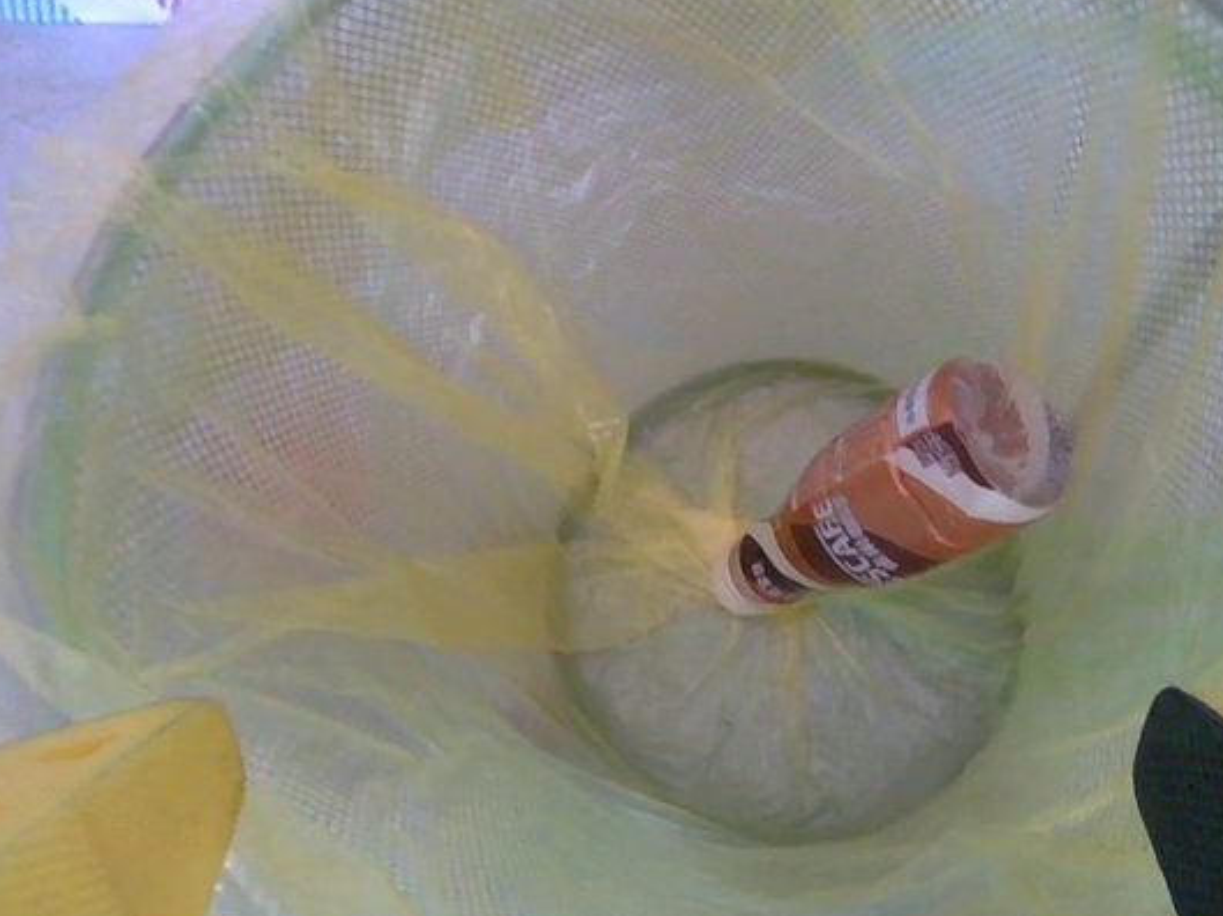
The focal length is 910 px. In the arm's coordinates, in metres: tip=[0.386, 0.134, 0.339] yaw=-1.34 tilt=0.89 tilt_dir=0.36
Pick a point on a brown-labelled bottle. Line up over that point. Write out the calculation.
Brown-labelled bottle: at (905, 489)
Going straight down, the gripper lands at: (813, 787)
Error right in the picture ≈ 0.040 m
Error up in the picture ≈ 0.088 m
Picture right, in the arm's axes = (cos(yaw), sin(yaw)) = (cos(-1.34), sin(-1.34)) = (0.229, -0.973)
Picture up, in the arm's axes = (-sin(yaw), cos(yaw)) = (0.973, 0.229)
Move = error right · picture right + error up · picture up = 0.040 · (0.229, -0.973) + 0.088 · (0.973, 0.229) = (0.095, -0.019) m
New position = tip + move = (0.386, 0.134) + (0.095, -0.019) = (0.481, 0.115) m
Distance to move = √(0.095² + (-0.019)²) = 0.097 m
Lined up already (within 0.02 m)? 0.097 ≥ 0.02, so no
